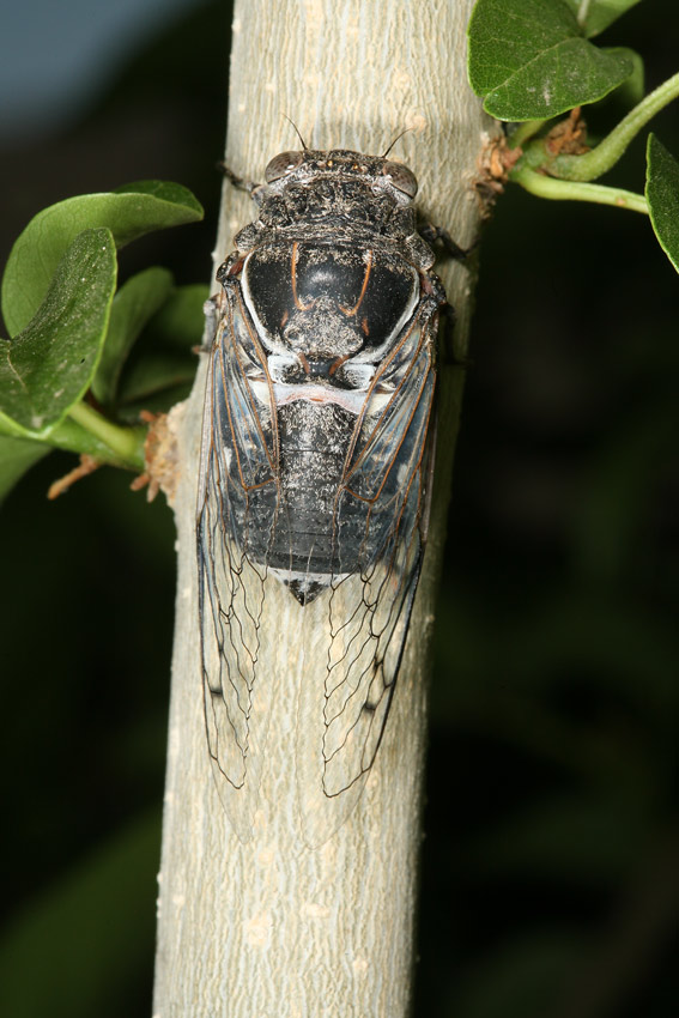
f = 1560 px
<question>Length of the straight line joining the leaf stem at pixel (577,191) and the cicada at pixel (316,460) in millimeters? Answer in JSON.</question>
<answer>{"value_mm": 24}</answer>
<question>Estimate how far from the lens the green leaf at pixel (128,326) is. (in millimeters) Answer in JSON.</question>
<answer>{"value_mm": 113}</answer>
<question>How far off is the leaf stem at pixel (577,191) from whoever took this picture in millimeters? Answer in JSON.</question>
<answer>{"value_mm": 98}</answer>
